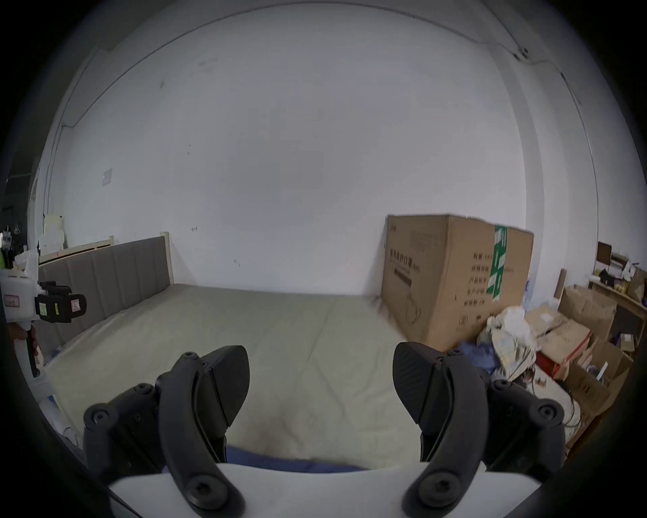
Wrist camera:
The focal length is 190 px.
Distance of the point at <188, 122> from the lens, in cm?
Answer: 93.5
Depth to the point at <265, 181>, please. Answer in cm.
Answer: 104.8
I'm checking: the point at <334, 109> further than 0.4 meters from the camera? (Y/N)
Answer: Y
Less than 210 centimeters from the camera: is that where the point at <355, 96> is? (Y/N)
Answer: Y
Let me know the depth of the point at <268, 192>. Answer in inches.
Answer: 41.9
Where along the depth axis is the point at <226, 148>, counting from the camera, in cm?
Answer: 99.8
